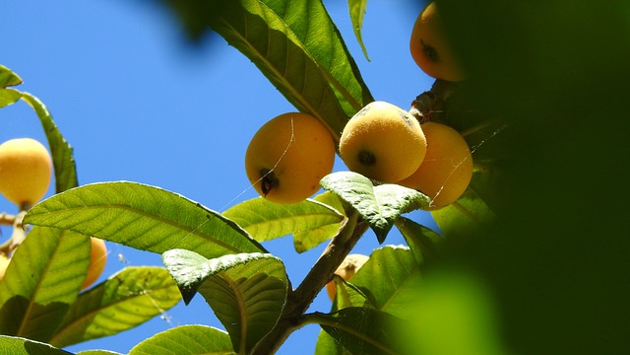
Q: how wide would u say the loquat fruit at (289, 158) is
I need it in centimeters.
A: Around 4.0 cm.
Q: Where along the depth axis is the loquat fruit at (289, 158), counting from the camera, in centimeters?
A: Around 49.7 cm.
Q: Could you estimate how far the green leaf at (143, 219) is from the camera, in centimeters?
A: Around 51.6 cm.
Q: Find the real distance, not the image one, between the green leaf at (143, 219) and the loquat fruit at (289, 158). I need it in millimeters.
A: Around 73 mm.
